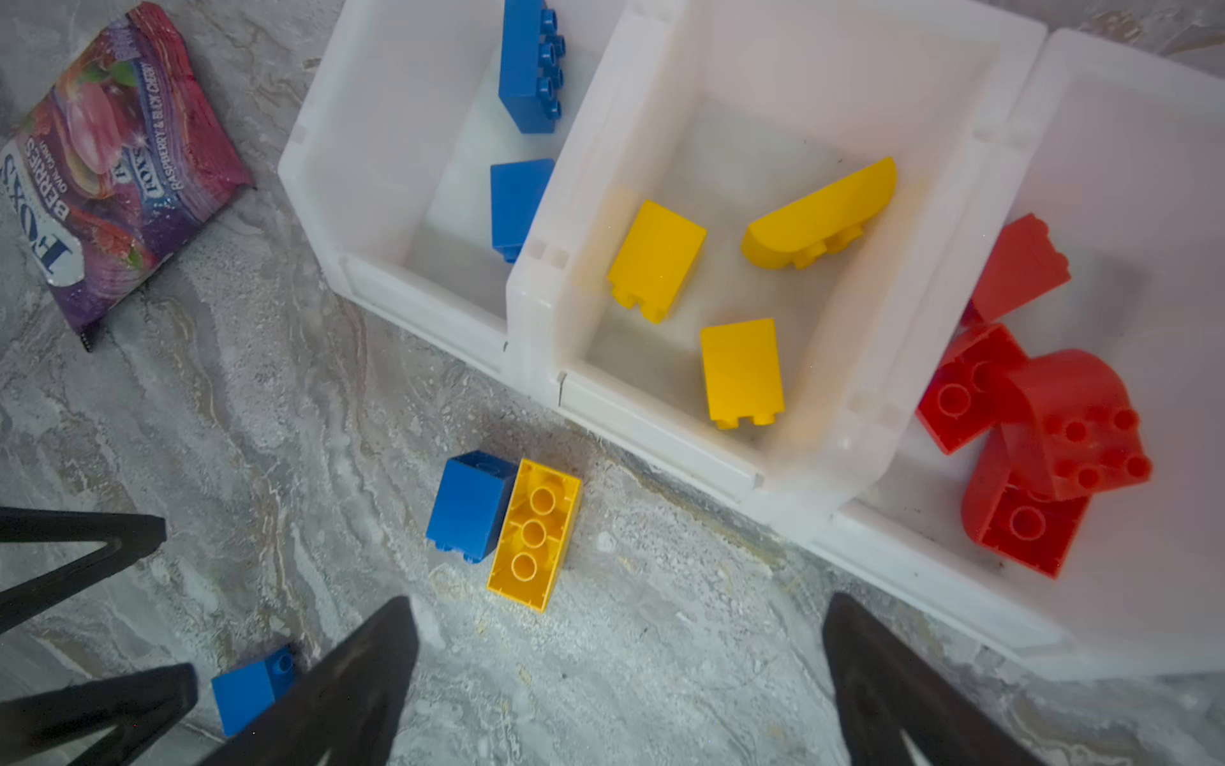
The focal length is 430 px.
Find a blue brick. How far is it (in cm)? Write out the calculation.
Position in the image: (468, 503)
Edge pixels: (437, 496), (505, 515)
Size in the image = √((505 − 437)² + (515 − 496)²) = 71 px
True size ≈ 3.5 cm
Depth = focal length × true size ÷ size in the image = 430 × 3.5 ÷ 71 = 21.2 cm
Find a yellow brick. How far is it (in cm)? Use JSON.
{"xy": [534, 533], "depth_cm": 21.5}
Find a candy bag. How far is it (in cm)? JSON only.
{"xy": [118, 159], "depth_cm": 24.6}
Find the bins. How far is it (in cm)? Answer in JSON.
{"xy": [425, 312], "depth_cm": 20.6}
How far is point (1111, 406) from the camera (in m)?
0.155
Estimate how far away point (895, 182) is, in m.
0.181
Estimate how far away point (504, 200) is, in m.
0.208
